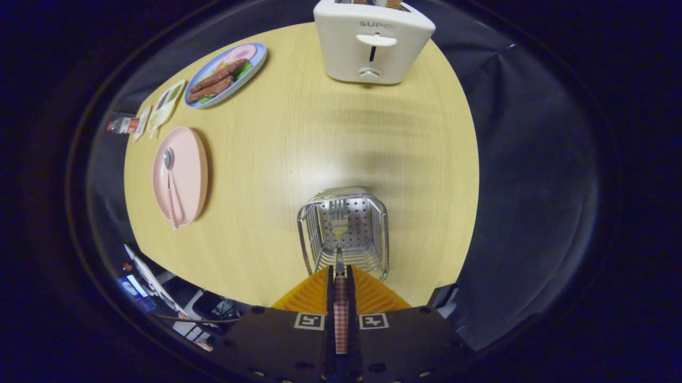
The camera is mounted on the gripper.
<question>I want to know how far the table at (319,139) is from the camera. Answer in centimetres. Leave out the unit.</question>
<answer>23.3</answer>
<question>What's the depth of the surface at (237,258) in this frame, in centimetres? Leave out the unit.</question>
<answer>25.7</answer>
<question>Which one is closer to the lens, the surface at (299,301) or the surface at (260,233), in this image?</question>
<answer>surface at (299,301)</answer>
<question>The surface at (422,309) closer than the surface at (465,282)? (yes/no)</question>
<answer>Yes.</answer>
<question>Quick one: depth of the surface at (372,301), in centimetres? Leave out the unit.</question>
<answer>8.2</answer>
<question>How far away from the viewer does the surface at (229,241) sit, in centimetres? Leave out the unit.</question>
<answer>25.0</answer>
